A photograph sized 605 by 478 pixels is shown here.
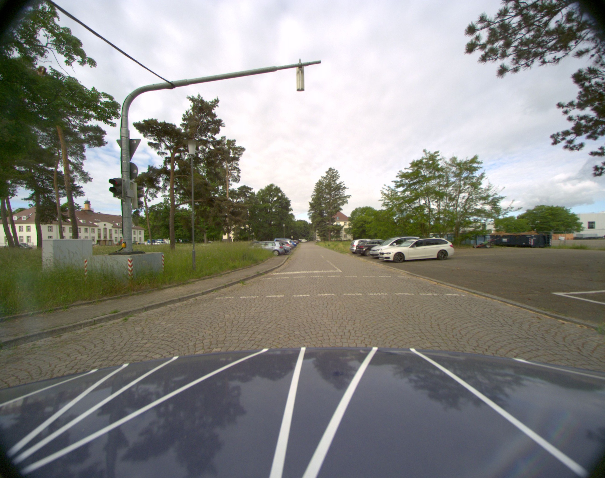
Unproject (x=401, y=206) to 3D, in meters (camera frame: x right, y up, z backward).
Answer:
(9.86, 3.53, -21.36)

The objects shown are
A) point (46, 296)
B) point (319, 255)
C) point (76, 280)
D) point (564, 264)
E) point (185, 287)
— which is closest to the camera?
point (46, 296)

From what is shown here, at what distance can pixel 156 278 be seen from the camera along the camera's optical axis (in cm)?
684

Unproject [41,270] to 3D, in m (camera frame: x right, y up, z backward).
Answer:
(-6.78, -0.74, -5.49)

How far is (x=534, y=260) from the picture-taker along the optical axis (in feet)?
40.5

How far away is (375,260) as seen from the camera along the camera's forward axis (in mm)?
16567

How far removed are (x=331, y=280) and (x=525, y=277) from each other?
7.44 metres

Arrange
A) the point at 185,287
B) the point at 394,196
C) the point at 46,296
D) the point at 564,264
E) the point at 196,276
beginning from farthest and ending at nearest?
1. the point at 394,196
2. the point at 564,264
3. the point at 196,276
4. the point at 185,287
5. the point at 46,296

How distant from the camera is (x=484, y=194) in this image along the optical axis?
21.9 meters

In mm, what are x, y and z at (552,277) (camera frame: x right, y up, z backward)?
(9439, -1358, -8049)

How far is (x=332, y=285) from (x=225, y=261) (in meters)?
5.97

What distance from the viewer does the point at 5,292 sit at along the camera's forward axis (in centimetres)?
473

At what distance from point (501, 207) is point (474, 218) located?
452 centimetres

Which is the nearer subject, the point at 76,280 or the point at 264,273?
the point at 76,280

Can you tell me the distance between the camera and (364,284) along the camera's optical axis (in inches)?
306

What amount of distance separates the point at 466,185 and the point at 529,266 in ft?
46.9

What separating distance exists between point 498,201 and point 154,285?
27.5 metres

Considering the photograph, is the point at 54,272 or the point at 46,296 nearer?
the point at 46,296

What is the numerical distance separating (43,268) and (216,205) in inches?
560

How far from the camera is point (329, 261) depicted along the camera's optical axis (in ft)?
51.3

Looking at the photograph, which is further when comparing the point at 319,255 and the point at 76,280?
the point at 319,255

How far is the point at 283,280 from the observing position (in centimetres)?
889

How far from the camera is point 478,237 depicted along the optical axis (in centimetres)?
2480
